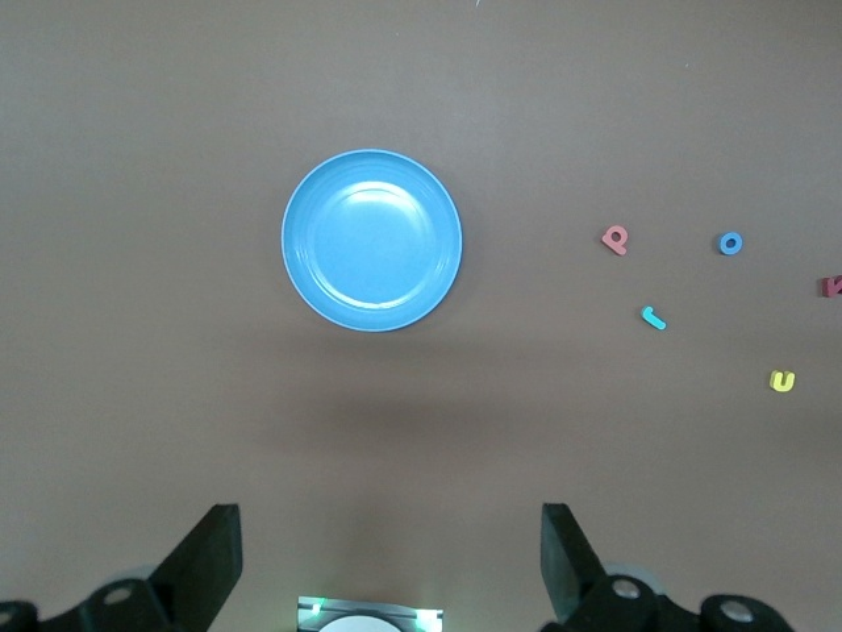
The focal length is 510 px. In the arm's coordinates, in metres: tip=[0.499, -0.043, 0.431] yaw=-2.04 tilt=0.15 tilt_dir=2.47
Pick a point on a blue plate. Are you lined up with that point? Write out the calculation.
Blue plate: pixel (370, 231)
Where the gripper would land: (426, 288)
Offset right in the picture ≈ -0.062 m
Offset up in the picture ≈ 0.065 m
Picture right, in the arm's axes = (cos(yaw), sin(yaw)) = (cos(-2.04), sin(-2.04)) = (-0.452, -0.892)
Picture up, in the arm's axes = (-sin(yaw), cos(yaw)) = (0.892, -0.452)
Move = offset right · picture right + offset up · picture up = -0.062 · (-0.452, -0.892) + 0.065 · (0.892, -0.452) = (0.086, 0.026) m
Target = tip + move = (0.499, -0.043) + (0.086, 0.026) = (0.585, -0.017) m
Length of the move = √(0.086² + 0.026²) = 0.090 m
Lined up (within 0.02 m)? 0.090 ≥ 0.02, so no
